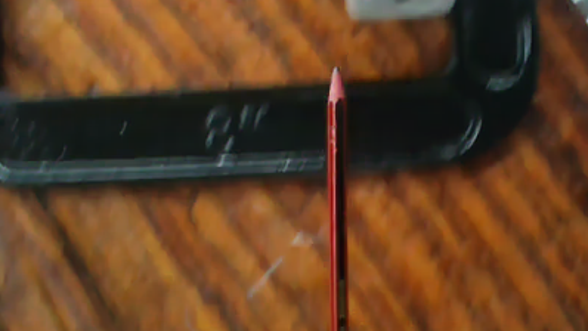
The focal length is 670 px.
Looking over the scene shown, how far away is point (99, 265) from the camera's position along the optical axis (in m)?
0.331

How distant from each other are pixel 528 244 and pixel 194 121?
0.169 m

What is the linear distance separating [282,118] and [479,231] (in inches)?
4.25

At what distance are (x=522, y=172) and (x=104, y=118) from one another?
0.655 feet

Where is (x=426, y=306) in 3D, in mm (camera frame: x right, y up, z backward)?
(63, -68, -315)

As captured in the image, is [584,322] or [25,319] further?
[25,319]

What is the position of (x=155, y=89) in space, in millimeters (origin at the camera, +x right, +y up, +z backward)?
(-66, 36, -327)

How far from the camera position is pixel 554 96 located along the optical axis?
31.1cm

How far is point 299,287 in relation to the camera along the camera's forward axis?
0.320 metres

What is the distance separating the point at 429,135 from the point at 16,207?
20.1cm

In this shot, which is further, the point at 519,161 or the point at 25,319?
the point at 25,319

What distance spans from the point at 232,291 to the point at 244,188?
50mm

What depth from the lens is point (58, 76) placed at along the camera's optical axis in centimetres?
33.2

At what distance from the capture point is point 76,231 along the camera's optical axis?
13.09 inches

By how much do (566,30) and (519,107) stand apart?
0.045 m

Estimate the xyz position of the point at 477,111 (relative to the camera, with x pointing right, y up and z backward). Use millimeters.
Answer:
(86, 25, -307)

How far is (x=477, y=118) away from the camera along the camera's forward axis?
307mm

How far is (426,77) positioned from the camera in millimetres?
312

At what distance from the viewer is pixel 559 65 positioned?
31.1cm

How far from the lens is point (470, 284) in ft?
1.027
